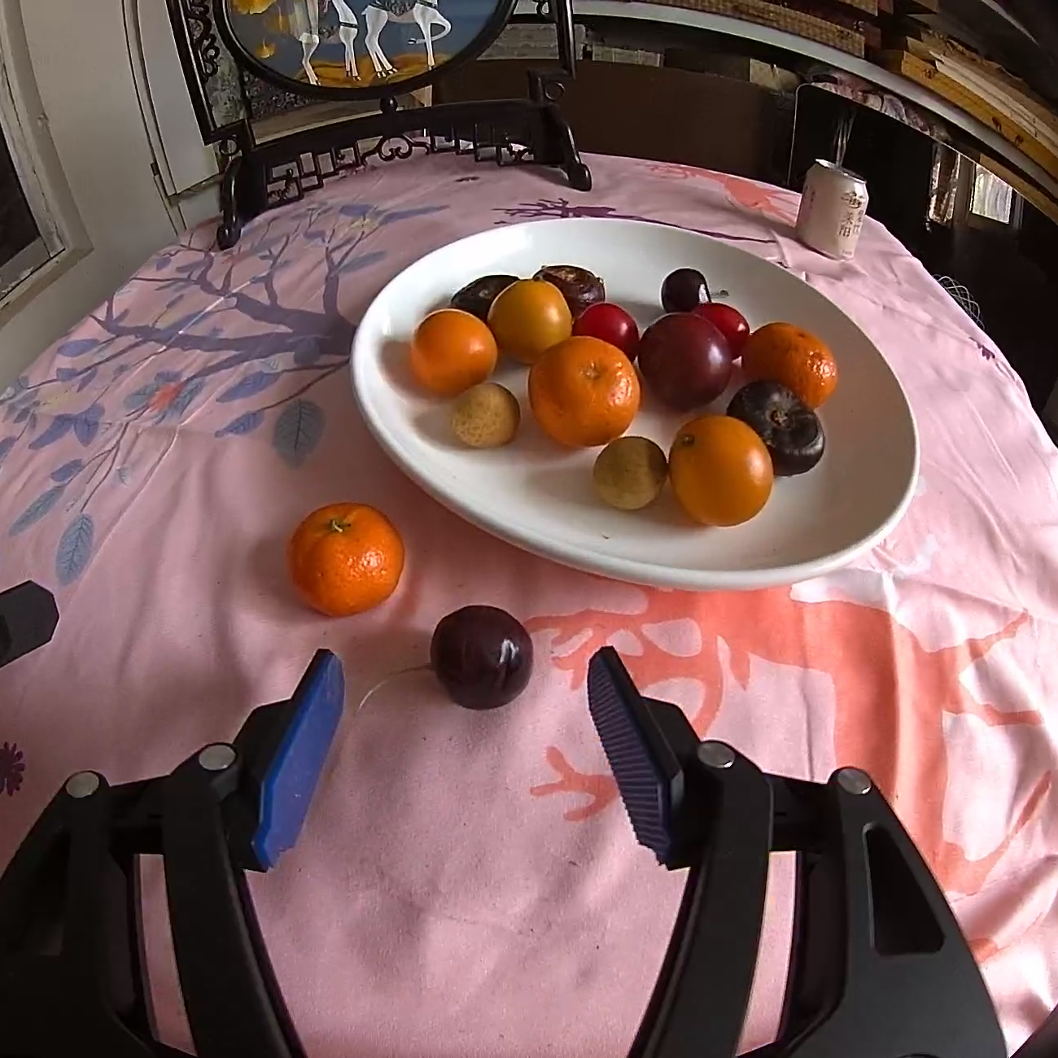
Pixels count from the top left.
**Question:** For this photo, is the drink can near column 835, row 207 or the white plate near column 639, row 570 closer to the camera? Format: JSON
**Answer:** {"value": "white plate"}

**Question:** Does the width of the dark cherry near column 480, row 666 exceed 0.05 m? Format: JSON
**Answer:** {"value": false}

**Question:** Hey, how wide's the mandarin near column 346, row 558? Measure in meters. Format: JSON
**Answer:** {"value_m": 0.036}

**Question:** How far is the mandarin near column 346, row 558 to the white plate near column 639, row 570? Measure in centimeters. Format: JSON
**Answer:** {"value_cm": 8.2}

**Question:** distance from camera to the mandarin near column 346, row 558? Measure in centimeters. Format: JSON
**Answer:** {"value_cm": 14.3}

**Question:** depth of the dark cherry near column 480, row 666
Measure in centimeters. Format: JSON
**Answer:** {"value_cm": 12.3}

